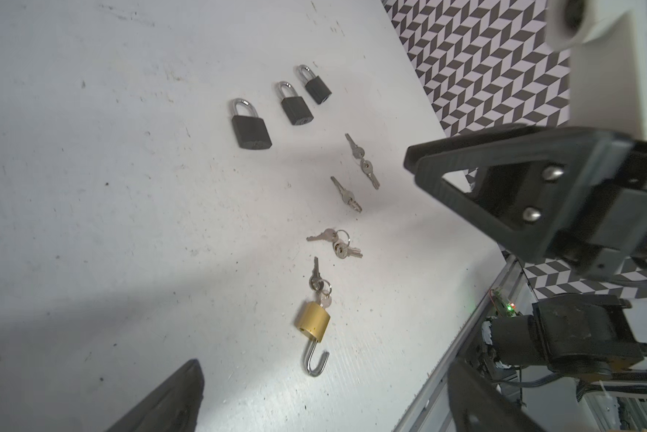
> Quick one: gripper-relative move to the black padlock at (294, 104), all three components in m?
left: 0.03, up: 0.08 and forward: 0.27
> Does the hand's line of travel pass the silver key at (357, 152) at a distance of 0.031 meters or less? (yes/no)
no
